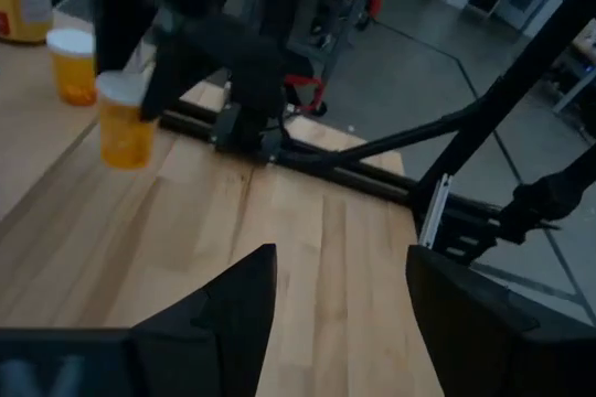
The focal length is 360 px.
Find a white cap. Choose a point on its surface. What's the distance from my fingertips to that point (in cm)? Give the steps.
Where the fingertips would meet: at (347, 264), depth ~ 11.0 cm
White cap: at (121, 86), depth ~ 25.7 cm
Forward = object depth - fingertip depth = 25.7 - 11.0 = 14.7 cm
Right of the fingertips ~ -15.0 cm
Down from the fingertips ~ -10.3 cm
Straight-line distance = sqrt(forward**2 + right**2 + down**2) = sqrt(14.7**2 + (-15.0)**2 + (-10.3)**2) = 23.4 cm
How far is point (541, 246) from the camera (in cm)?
256.7
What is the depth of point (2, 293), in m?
0.375
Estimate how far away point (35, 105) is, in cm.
36.8
